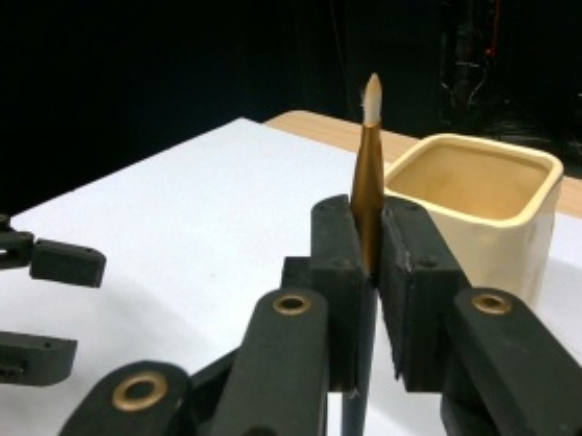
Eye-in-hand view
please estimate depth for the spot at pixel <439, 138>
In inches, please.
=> I'd estimate 10.6 in.
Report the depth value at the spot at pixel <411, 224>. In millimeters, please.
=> About 91 mm.
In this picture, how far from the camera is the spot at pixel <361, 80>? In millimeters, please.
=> The camera is 1639 mm from the spot at pixel <361, 80>.
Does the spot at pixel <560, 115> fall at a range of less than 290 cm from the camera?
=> Yep.
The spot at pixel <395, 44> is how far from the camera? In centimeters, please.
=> Around 151.7 cm.
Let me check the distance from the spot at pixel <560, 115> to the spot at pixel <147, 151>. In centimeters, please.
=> Around 157.0 cm, point to point.
